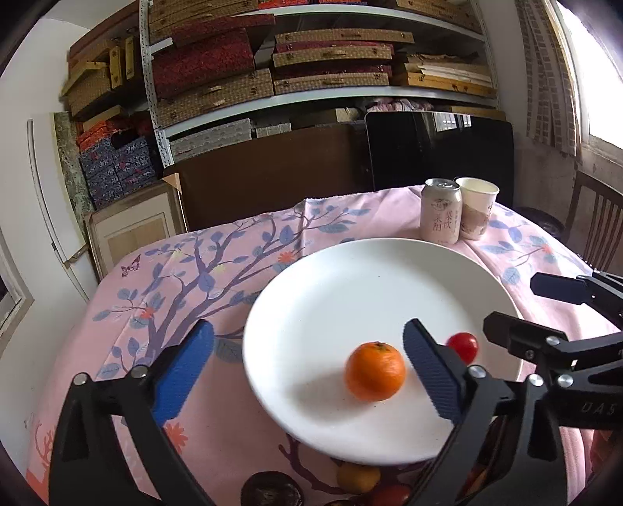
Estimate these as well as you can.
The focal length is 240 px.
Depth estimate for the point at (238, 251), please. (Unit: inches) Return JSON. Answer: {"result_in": 15.3}
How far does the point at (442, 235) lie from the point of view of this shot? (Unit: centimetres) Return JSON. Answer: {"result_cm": 30.4}
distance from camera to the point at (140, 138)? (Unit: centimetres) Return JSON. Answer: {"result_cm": 87.7}
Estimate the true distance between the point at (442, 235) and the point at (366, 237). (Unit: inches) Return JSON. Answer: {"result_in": 4.6}
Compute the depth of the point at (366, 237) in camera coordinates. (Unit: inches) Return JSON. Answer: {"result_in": 14.3}
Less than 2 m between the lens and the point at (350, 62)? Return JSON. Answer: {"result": true}
